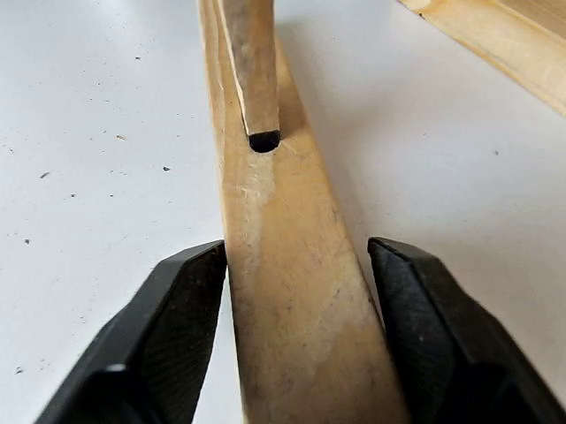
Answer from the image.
please estimate depth for the surface at column 409, row 329 Answer: About 6.8 centimeters from the camera.
Are the camera and the surface at column 525, row 258 separated by more than 20 centimeters? (yes/no) Answer: No.
What's the depth of the surface at column 293, row 327 in this frame? Answer: The surface at column 293, row 327 sits about 7.5 centimeters away.
Estimate the distance from the camera to the surface at column 506, row 79. Answer: About 16.4 centimeters from the camera.
Need depth of the surface at column 388, row 382 from the camera. Answer: That's 6.7 centimeters.
Camera-to-surface at column 391, row 266 range? Answer: It's roughly 7.9 centimeters from the lens.
